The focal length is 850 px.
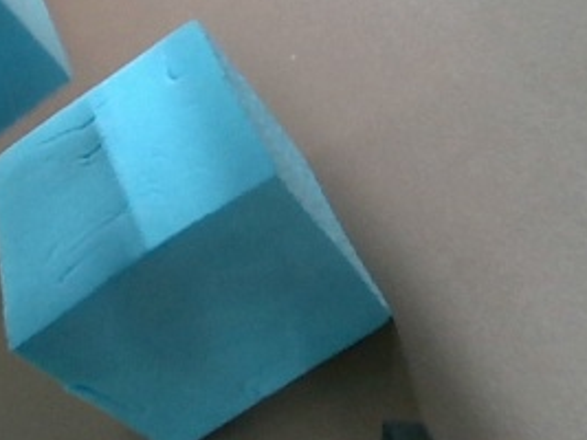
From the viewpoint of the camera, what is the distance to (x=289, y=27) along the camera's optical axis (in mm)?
271

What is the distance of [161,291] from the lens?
165 mm

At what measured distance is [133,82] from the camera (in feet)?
0.616

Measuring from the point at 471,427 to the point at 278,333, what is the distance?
0.141ft

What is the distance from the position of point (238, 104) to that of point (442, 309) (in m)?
0.067

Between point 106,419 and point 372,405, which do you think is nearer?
point 372,405

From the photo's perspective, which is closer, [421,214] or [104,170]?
[104,170]

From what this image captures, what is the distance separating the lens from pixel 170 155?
0.169 m

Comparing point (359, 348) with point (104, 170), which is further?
point (359, 348)

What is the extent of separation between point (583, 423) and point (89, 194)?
0.106 meters

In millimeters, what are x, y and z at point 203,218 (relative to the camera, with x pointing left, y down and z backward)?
(17, 0, -157)

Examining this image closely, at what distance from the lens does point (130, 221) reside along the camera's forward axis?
163 mm

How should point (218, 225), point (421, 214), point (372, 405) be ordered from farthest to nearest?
point (421, 214), point (372, 405), point (218, 225)

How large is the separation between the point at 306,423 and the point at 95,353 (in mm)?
53

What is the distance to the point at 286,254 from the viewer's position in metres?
0.170

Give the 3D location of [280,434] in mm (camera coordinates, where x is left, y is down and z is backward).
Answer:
(4, 48, -198)

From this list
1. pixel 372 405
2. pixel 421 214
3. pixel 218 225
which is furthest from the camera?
pixel 421 214

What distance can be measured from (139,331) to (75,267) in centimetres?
1.8

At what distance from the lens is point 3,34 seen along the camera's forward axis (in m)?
0.139

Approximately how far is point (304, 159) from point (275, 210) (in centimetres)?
7.7

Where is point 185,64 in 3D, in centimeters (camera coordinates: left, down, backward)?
(2.4, -3.4, -18.3)

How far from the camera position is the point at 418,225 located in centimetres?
21.2

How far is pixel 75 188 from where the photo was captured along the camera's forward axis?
177 millimetres
